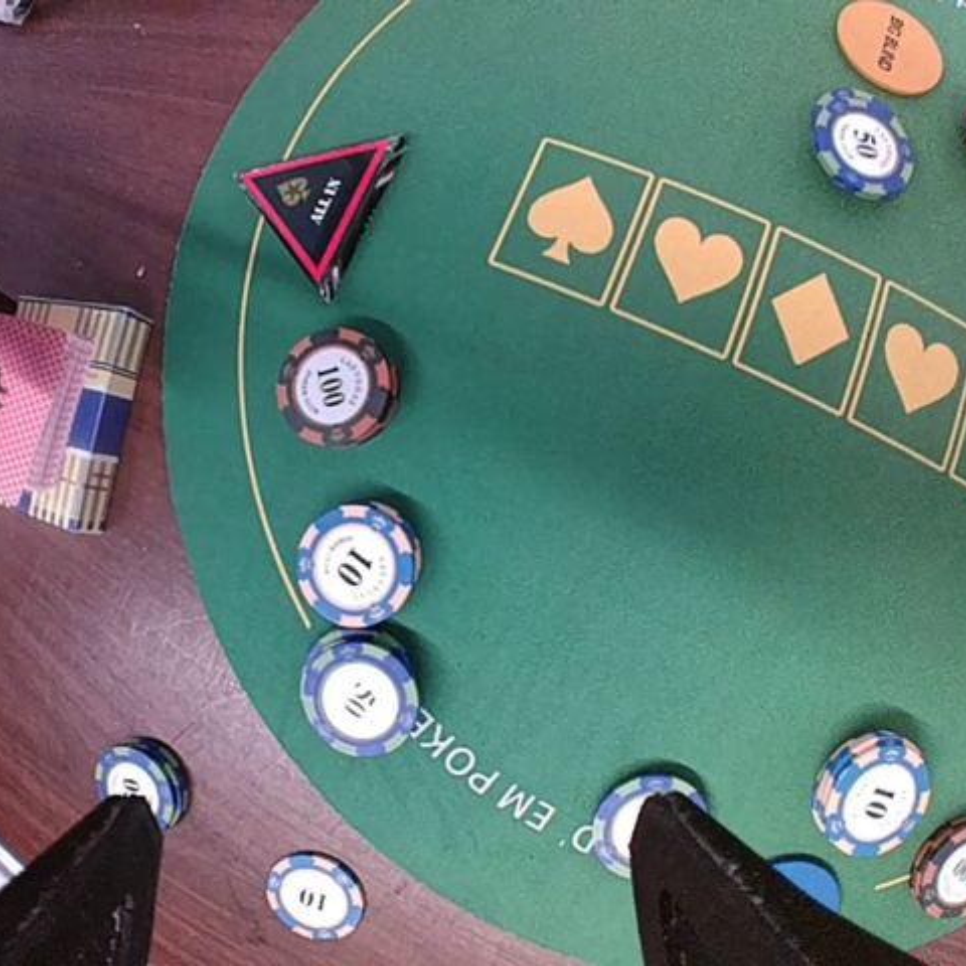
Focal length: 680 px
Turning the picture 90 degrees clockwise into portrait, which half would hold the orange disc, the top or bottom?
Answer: bottom
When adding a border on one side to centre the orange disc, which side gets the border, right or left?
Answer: right
